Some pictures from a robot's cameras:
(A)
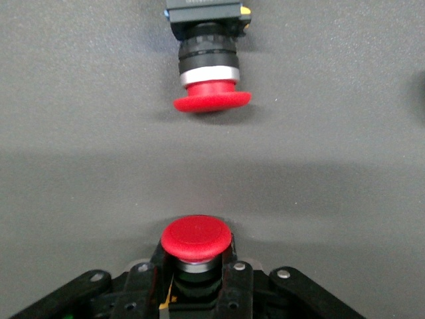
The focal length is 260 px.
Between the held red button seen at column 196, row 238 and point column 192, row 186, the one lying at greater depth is point column 192, row 186.
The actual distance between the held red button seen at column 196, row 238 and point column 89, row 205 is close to 0.073 m.
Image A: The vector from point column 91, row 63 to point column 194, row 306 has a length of 0.141 m.
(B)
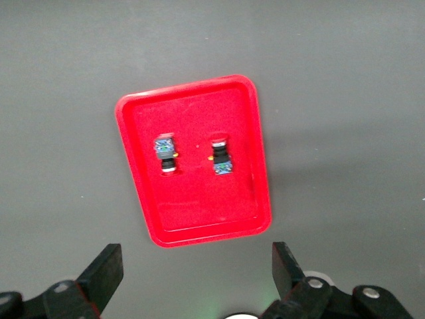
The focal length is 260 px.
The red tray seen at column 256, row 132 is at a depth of 0.494 m.
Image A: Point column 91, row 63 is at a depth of 0.142 m.
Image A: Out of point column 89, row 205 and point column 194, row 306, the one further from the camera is point column 89, row 205.
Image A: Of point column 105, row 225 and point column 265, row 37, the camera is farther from point column 105, row 225.
